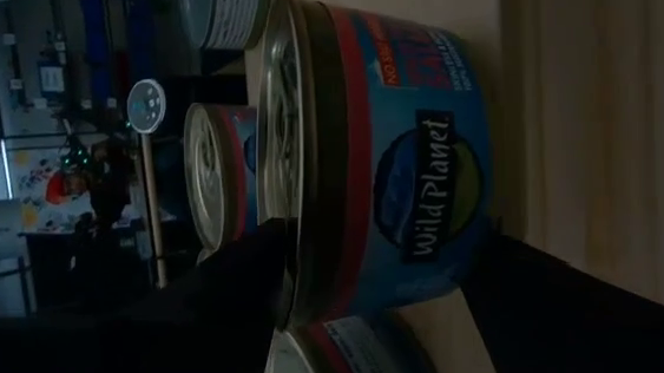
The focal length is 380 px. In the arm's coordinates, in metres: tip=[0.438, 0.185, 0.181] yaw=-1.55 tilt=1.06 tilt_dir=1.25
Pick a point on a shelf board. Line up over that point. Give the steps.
Shelf board: at (600, 92)
Spot straight below the gripper: (653, 194)
Offset right in the picture ≈ -0.024 m
Offset up in the picture ≈ 0.056 m
Picture right, in the arm's axes = (cos(yaw), sin(yaw)) = (cos(-1.55), sin(-1.55)) = (0.021, -1.000)
Picture up, in the arm's axes = (-sin(yaw), cos(yaw)) = (1.000, 0.021)
Move = offset right × picture right + offset up × picture up = -0.024 × (0.021, -1.000) + 0.056 × (1.000, 0.021) = (0.055, 0.025) m
Target = tip + move = (0.438, 0.185) + (0.055, 0.025) = (0.493, 0.210) m
Length of the move = √(0.055² + 0.025²) = 0.060 m
Lined up to begin with (within 0.02 m)? 0.060 ≥ 0.02, so no
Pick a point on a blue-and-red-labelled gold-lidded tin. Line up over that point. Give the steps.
Blue-and-red-labelled gold-lidded tin: at (388, 164)
Spot straight below the gripper: (653, 194)
Offset right in the picture ≈ 0.023 m, after correcting for the viewing angle (in raw pixels, the point is left of the landing spot)
Offset up in the picture ≈ 0.021 m
Picture right, in the arm's axes = (cos(yaw), sin(yaw)) = (cos(-1.55), sin(-1.55)) = (0.021, -1.000)
Picture up, in the arm's axes = (-sin(yaw), cos(yaw)) = (1.000, 0.021)
Move = offset right × picture right + offset up × picture up = 0.023 × (0.021, -1.000) + 0.021 × (1.000, 0.021) = (0.021, -0.023) m
Target = tip + move = (0.438, 0.185) + (0.021, -0.023) = (0.459, 0.162) m
Length of the move = √(0.021² + (-0.023)²) = 0.031 m
Lined up to begin with (within 0.02 m)? 0.031 ≥ 0.02, so no
